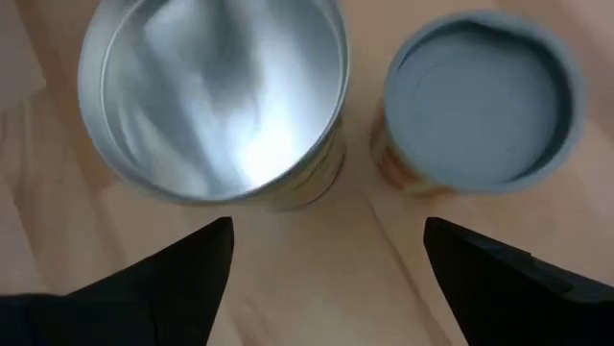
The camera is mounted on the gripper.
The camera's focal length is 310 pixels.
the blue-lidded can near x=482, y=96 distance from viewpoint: 0.11 m
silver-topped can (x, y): x=213, y=100
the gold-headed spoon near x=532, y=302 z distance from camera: no gold-headed spoon visible
